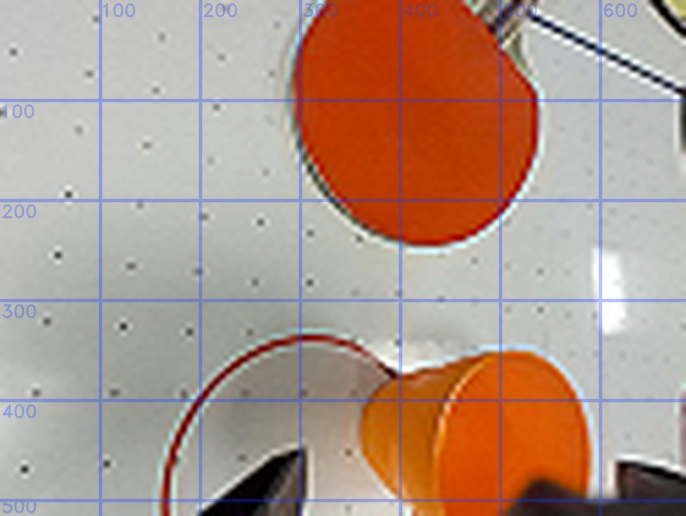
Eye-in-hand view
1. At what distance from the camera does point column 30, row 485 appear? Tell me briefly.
18.6 cm or so.
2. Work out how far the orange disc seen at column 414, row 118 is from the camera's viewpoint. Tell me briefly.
27.6 cm or so.
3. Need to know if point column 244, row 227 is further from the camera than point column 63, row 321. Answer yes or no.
Yes
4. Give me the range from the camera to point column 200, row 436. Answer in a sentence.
It's 21.2 cm away.
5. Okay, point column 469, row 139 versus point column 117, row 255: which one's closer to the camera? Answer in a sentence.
Point column 117, row 255 is closer to the camera.
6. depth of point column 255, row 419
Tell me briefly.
About 22.2 cm.
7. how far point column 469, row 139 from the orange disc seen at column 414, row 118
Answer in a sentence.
My estimate is 3.8 cm.
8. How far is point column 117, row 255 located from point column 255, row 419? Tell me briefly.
Roughly 9.1 cm.
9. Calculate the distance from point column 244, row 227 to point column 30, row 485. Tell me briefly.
12.6 cm
